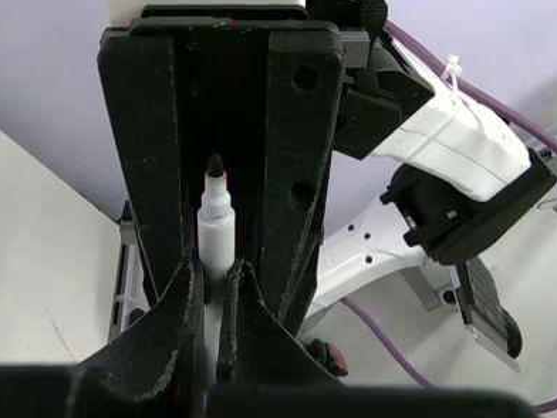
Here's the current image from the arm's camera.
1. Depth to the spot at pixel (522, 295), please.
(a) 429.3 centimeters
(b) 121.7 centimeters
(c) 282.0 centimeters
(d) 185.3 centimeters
(b)
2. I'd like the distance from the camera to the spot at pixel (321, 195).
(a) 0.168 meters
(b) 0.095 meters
(a)
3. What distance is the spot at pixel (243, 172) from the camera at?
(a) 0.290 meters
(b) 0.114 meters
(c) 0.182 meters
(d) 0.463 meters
(c)
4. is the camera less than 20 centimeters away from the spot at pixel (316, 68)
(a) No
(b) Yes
(b)
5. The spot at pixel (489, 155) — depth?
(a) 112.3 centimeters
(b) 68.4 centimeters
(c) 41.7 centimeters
(c)
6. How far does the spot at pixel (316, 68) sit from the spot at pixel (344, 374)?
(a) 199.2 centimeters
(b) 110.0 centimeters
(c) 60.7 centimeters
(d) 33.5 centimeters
(b)
